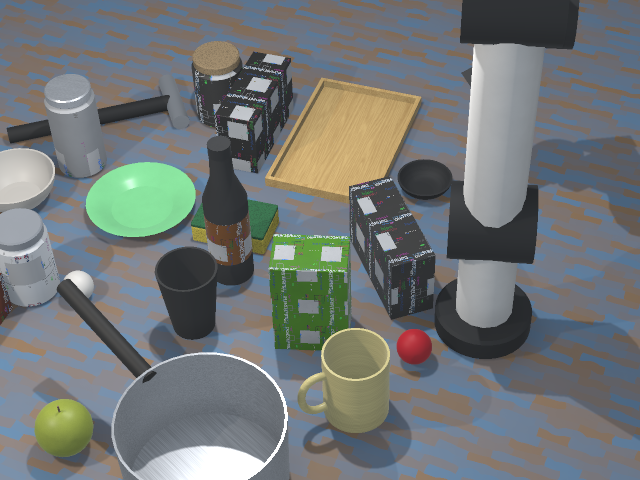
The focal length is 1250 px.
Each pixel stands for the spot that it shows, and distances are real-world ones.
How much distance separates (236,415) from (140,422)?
0.12 metres

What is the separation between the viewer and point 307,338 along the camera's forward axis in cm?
162.0

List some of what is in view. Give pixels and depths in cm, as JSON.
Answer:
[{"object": "mug", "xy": [348, 395], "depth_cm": 149.0}]

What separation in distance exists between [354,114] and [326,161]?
0.12 metres

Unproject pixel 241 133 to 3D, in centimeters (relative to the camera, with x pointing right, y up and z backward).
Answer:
(-11.5, 15.6, -183.9)

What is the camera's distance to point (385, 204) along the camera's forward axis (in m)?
1.68

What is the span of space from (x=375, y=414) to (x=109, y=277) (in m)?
0.45

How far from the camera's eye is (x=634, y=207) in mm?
1812

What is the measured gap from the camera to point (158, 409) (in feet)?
4.99

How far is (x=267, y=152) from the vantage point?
1908 millimetres

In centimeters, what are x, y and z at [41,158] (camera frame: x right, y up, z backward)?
(-41.5, 12.2, -186.6)

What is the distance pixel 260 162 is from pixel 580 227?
48.2 cm

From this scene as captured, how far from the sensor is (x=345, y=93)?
6.606 feet

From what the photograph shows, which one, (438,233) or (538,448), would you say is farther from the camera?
(438,233)

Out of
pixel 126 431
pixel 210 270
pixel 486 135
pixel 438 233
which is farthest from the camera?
pixel 438 233

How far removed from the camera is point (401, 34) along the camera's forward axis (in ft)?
6.98

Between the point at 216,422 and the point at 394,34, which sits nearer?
the point at 216,422

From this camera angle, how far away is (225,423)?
1.55m
